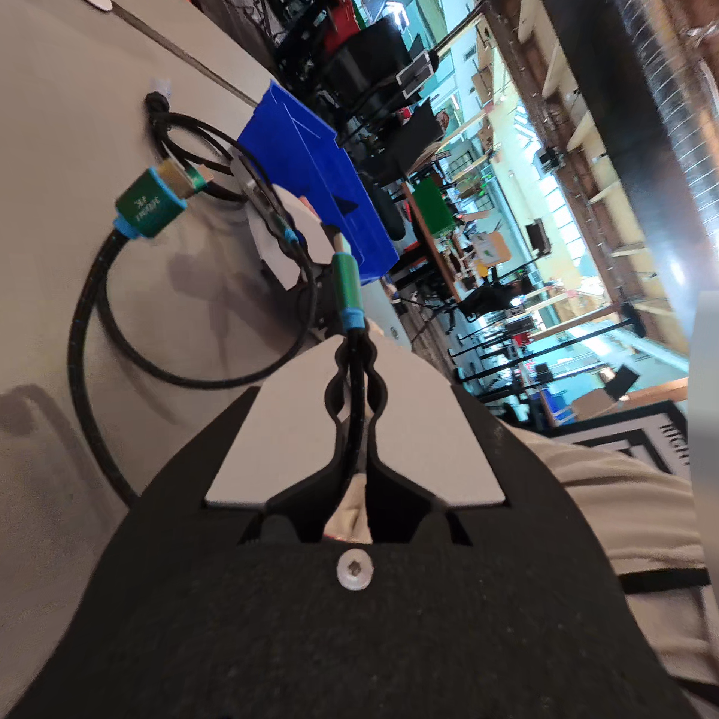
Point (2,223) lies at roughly 19.9 cm from the camera.
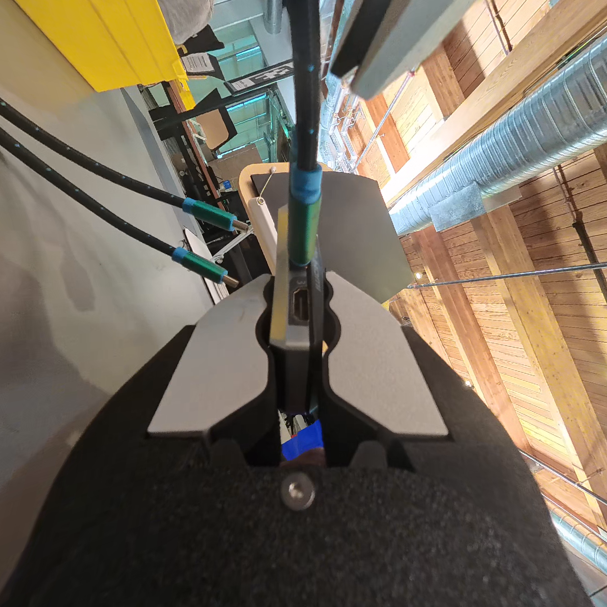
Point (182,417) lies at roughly 6.5 cm from the camera.
